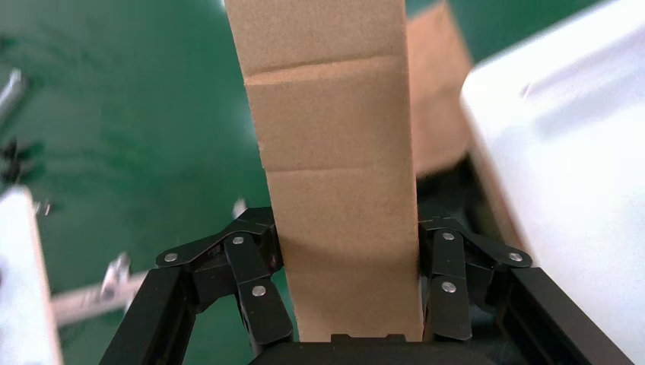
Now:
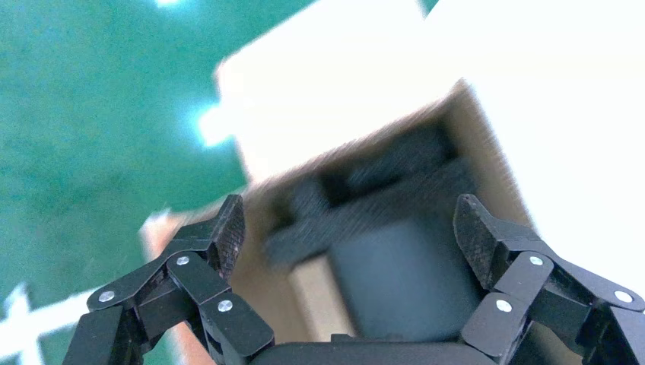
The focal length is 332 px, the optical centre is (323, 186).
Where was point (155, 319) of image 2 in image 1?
on the gripper
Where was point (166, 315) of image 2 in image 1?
on the gripper
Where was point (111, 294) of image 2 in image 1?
on the gripper
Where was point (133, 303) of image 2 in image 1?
on the gripper
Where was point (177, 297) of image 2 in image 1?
on the gripper
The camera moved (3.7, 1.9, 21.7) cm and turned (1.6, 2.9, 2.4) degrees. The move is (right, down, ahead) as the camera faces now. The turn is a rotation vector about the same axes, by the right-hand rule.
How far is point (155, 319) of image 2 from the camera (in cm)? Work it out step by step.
Same point in image 1: it moves with the camera, so can't triangulate
Depth by eye ~ 9.8 cm
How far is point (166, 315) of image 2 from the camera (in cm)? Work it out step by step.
Same point in image 1: it moves with the camera, so can't triangulate
Depth by eye ~ 10.0 cm
